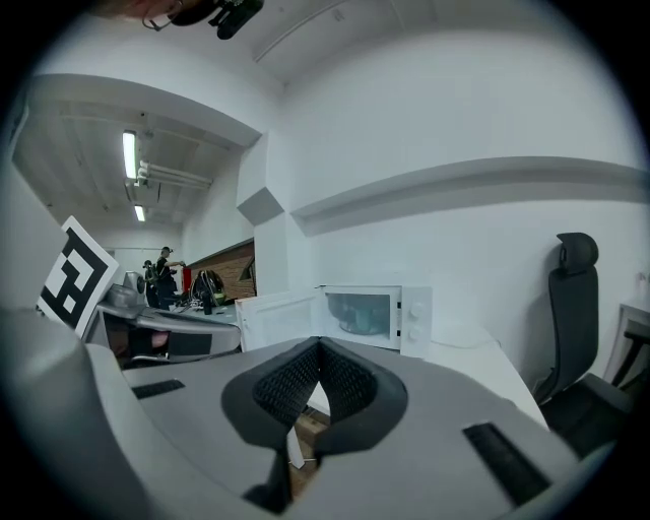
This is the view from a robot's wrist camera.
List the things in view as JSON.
["gripper", "white microwave with open door", "black office chair", "black-and-white marker board", "white table", "person in dark clothes", "ceiling lights"]

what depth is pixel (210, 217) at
206.3 centimeters

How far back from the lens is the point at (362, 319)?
60.6 centimeters

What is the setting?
It is an indoor room with white walls, like an office or workshop.

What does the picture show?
A fisheye view past a grey and black gripper towards a white microwave with its door open, with an office chair to the right and a person in the background on the left.

